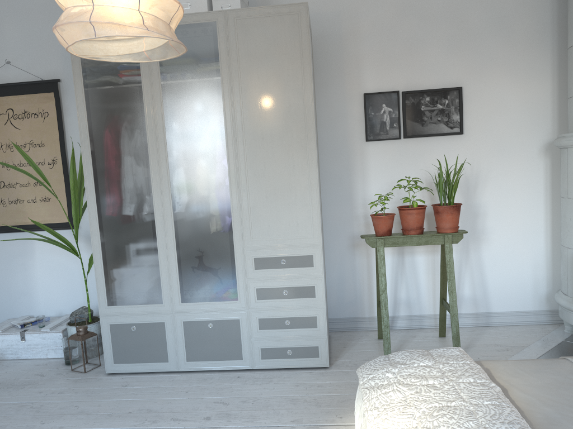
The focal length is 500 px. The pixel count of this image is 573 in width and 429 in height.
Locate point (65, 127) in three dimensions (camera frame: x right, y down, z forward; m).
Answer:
(-1.68, -0.73, 3.78)

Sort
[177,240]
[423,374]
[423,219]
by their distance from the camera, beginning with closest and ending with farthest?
[423,374]
[423,219]
[177,240]

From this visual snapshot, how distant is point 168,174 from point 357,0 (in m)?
1.83

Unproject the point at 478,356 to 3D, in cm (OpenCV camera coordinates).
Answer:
(120, 83, 311)

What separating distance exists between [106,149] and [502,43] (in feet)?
14.4

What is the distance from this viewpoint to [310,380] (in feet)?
9.54

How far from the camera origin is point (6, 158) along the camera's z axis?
3814mm

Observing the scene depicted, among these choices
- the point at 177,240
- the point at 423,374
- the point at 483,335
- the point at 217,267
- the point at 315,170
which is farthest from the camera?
the point at 177,240

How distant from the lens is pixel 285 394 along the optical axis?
2.76 metres

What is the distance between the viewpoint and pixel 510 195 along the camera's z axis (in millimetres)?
3566

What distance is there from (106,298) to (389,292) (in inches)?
78.9

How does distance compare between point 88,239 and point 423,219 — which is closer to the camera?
point 423,219

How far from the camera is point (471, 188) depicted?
358cm

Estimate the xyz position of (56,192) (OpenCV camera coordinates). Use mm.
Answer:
(-1766, -240, 3815)

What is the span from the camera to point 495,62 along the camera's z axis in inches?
137

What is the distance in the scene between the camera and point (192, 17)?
9.45 feet

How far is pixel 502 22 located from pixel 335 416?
284 centimetres

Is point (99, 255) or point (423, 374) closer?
point (423, 374)

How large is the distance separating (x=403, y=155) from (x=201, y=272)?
2.71 m

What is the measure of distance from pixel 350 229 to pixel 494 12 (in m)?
1.81

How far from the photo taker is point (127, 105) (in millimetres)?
6020

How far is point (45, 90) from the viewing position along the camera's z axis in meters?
3.72

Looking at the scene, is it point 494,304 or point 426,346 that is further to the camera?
point 494,304
